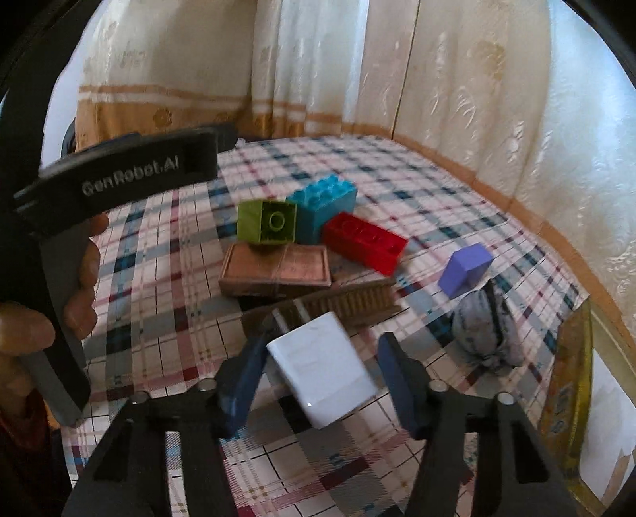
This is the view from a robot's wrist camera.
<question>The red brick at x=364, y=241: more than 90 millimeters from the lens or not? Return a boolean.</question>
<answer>true</answer>
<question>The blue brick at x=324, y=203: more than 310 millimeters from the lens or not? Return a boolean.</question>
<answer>false</answer>
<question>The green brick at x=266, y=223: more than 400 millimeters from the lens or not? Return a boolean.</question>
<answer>false</answer>
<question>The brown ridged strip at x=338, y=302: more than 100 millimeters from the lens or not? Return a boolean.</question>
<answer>true</answer>
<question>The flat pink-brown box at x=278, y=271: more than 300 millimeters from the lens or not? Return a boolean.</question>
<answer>false</answer>
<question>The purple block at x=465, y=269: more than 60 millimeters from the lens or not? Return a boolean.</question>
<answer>true</answer>
